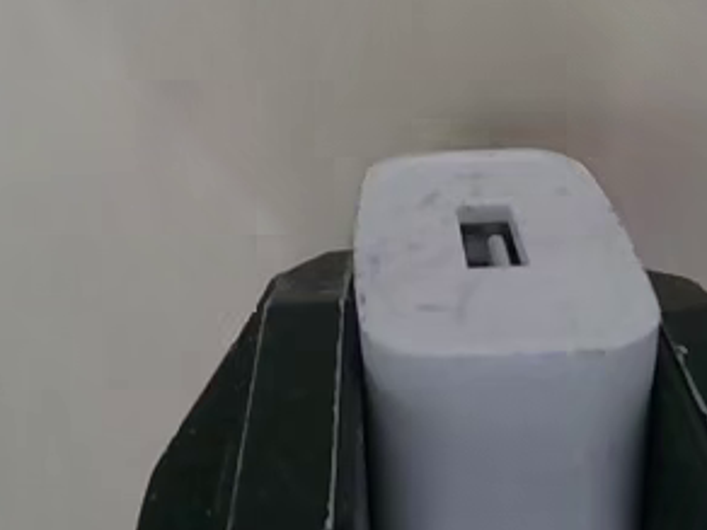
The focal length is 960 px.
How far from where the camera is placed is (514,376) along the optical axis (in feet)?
0.226

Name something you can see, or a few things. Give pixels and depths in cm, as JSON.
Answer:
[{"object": "white charger", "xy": [507, 369], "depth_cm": 6.9}]

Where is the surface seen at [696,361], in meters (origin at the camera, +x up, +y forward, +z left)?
(-0.007, 0.070, -0.025)

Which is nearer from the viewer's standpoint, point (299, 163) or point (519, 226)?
point (519, 226)

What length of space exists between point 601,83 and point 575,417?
51 mm

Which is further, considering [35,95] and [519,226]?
[35,95]

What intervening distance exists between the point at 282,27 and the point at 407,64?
0.050 ft

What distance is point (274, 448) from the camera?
0.215 ft

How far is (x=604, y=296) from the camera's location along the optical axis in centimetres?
7.2

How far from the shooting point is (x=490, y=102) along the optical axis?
11.0 centimetres

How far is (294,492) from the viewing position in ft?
0.206

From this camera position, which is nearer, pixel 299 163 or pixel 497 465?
pixel 497 465

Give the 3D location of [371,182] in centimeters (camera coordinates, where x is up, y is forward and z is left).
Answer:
(0.8, 8.8, -0.2)

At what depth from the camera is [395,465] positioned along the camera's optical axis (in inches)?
2.90

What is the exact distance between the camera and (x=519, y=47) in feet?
0.353

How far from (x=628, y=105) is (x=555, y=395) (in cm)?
5.1

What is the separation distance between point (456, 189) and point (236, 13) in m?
0.040

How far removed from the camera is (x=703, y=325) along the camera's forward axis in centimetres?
7.4
